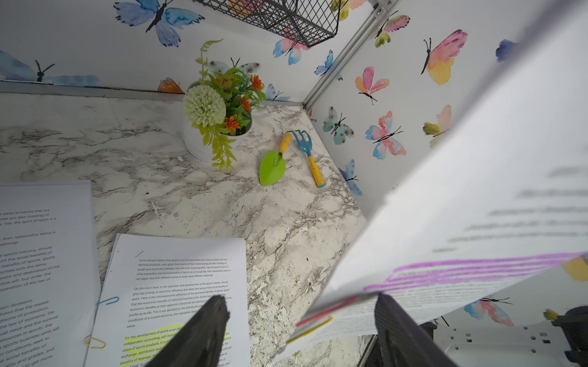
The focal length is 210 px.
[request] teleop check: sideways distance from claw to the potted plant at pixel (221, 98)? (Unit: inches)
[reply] left 5.0 in
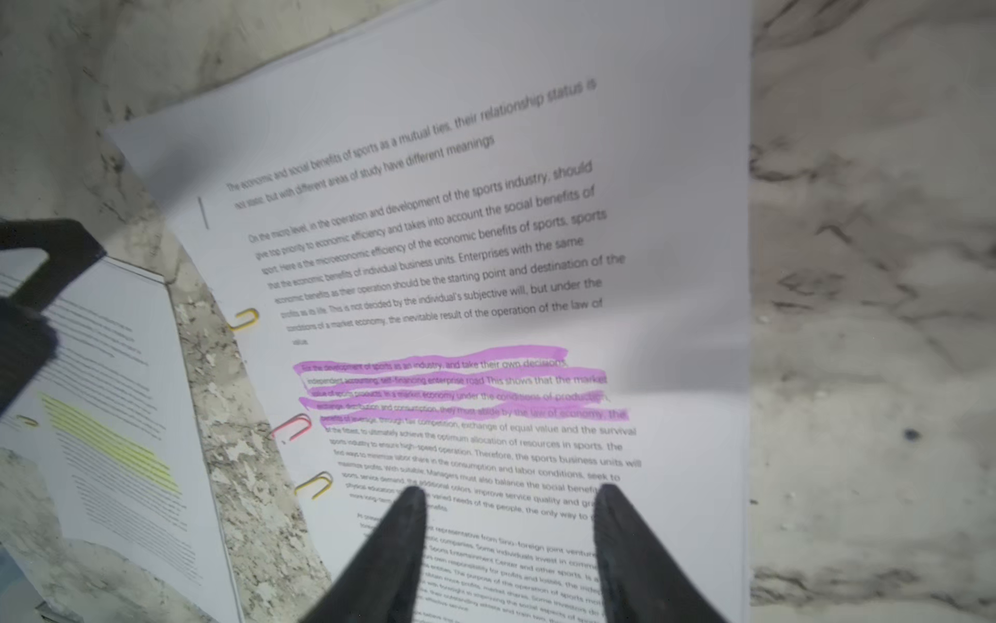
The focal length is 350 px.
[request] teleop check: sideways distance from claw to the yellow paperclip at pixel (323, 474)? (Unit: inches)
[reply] left 3.7 in
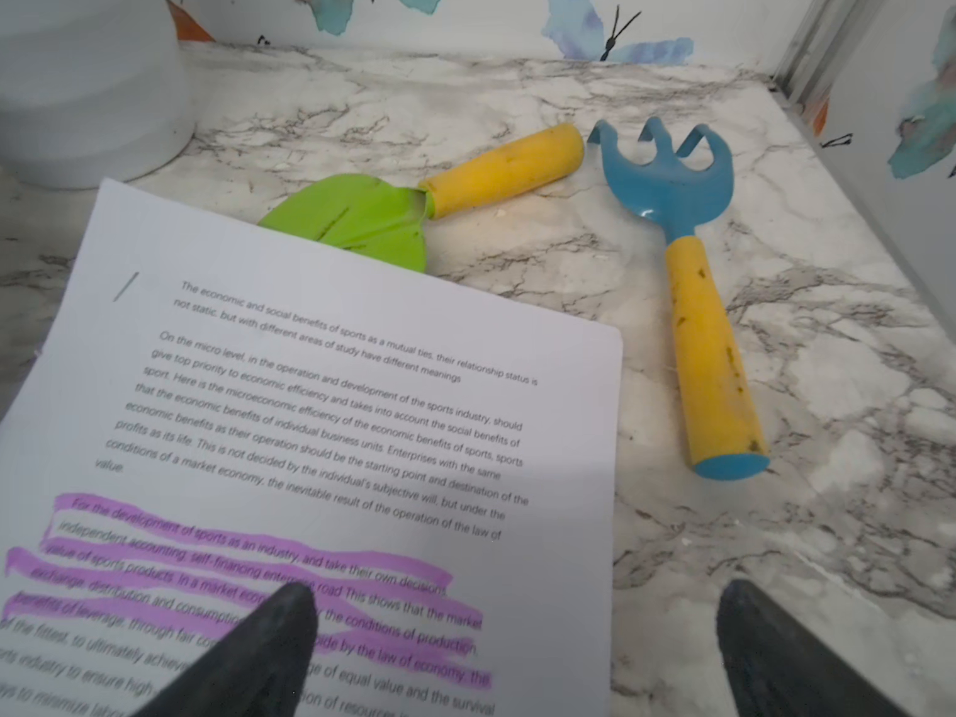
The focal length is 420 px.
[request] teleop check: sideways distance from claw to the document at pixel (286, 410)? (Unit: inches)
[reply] left 3.3 in
